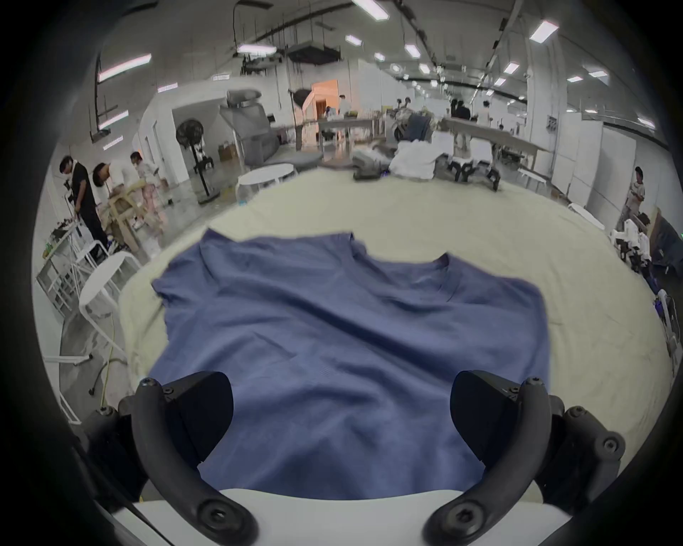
How far from the point at (280, 281) is the point at (212, 230) (cm)? Tell me briefly. Answer: Straight line: 20.2 centimetres.
I need to know: is the point at (493, 216) nearer the camera than the point at (444, 166) is? (yes/no) Answer: yes
The point at (286, 206) is how far from the camera (cm)? Tell me briefly. Answer: About 46.3 centimetres from the camera.
At what distance from the camera does the point at (278, 399) appear (cm)? Answer in a sentence. Answer: It's about 14.2 centimetres away.
More than 20 centimetres between the camera and the point at (212, 230)? (yes/no) Answer: yes
